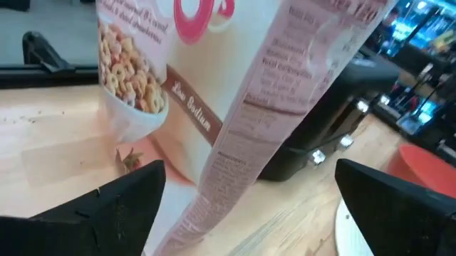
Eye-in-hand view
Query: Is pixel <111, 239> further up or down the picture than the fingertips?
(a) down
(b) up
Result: (a) down
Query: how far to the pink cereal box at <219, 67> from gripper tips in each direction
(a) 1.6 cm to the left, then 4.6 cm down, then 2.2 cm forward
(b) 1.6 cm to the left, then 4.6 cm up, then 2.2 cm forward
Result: (b) 1.6 cm to the left, then 4.6 cm up, then 2.2 cm forward
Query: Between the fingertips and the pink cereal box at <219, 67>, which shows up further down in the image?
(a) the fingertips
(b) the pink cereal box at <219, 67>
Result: (a) the fingertips
